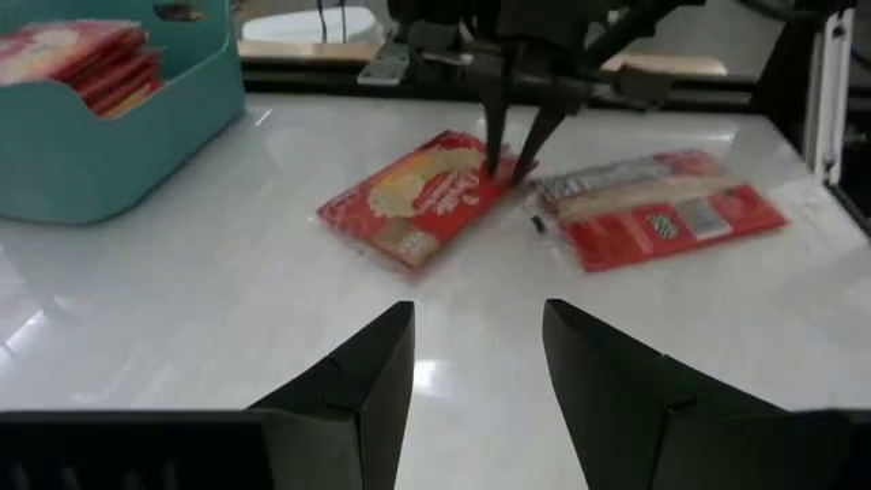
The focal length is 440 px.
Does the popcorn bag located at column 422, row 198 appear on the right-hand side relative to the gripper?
Nope.
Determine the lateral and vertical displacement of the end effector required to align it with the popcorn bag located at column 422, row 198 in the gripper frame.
Left: 2.4 cm / down: 2.5 cm.
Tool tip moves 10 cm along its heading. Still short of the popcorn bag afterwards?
Yep.
